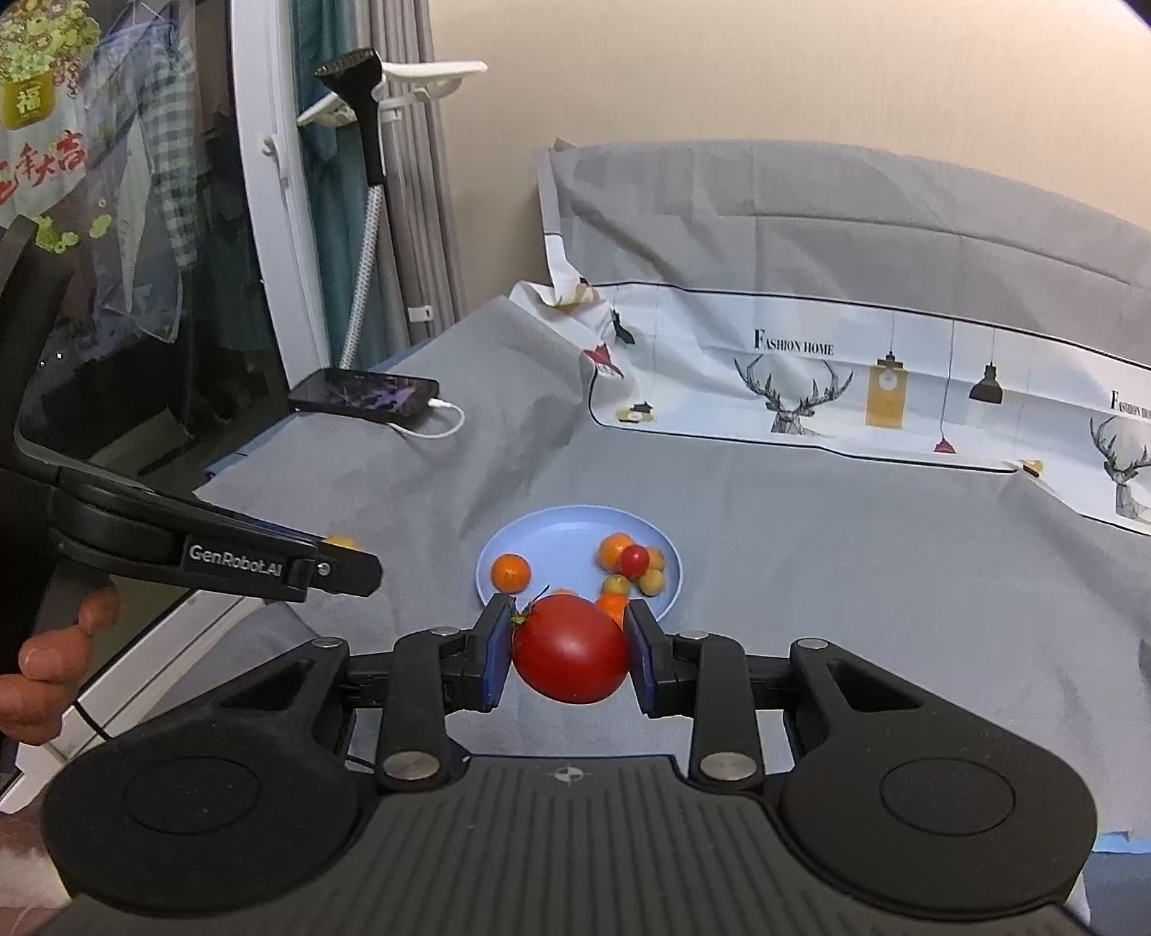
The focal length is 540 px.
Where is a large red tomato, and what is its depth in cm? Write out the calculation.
Pixel: (570, 656)
Edges: (524, 619), (620, 685)
Span in the image = sqrt((620 - 524)^2 + (685 - 619)^2) = 116 px
Real span: about 2.7 cm
Distance = focal length * real span / span in the image = 540 * 2.7 / 116 = 12.6 cm
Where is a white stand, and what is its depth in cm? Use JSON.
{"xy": [434, 73], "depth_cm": 66.4}
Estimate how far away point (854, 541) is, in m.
0.54
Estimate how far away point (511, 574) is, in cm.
50.0
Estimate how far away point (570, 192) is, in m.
0.81
